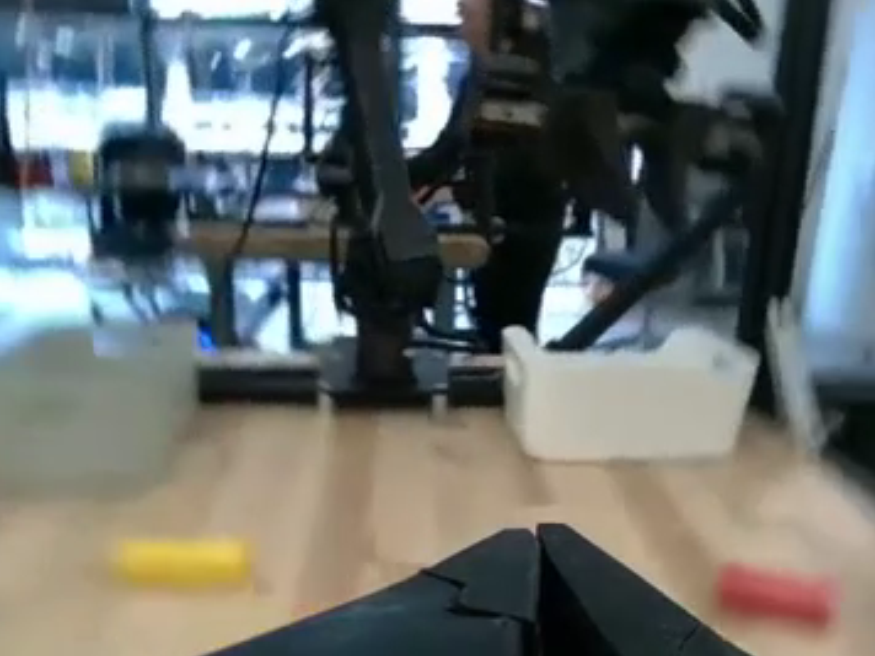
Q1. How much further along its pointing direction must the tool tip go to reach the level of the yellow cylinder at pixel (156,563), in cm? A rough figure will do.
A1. 30 centimetres.

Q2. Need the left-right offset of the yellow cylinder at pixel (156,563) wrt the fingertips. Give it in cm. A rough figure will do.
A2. Left: 18 centimetres.

